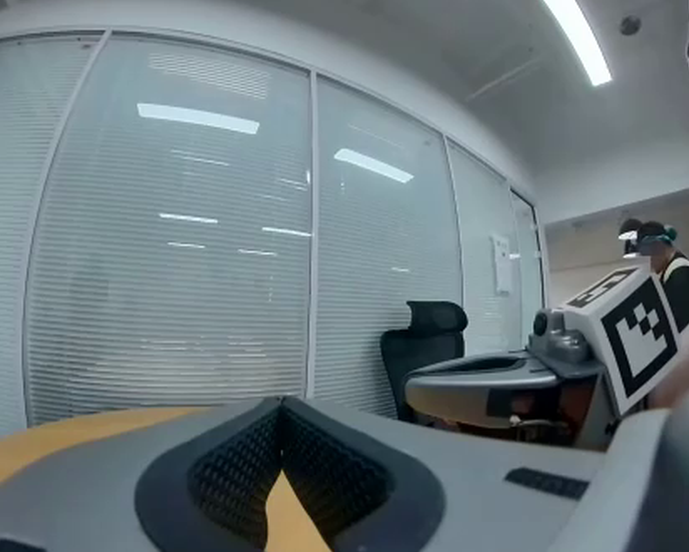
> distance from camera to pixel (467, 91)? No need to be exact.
About 225 cm from the camera.
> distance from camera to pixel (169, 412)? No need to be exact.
About 62 cm from the camera.
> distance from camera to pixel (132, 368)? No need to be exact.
About 61 cm from the camera.
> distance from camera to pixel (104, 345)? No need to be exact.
About 56 cm from the camera.
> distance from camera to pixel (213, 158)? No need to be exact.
About 83 cm from the camera.
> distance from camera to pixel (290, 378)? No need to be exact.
About 92 cm from the camera.
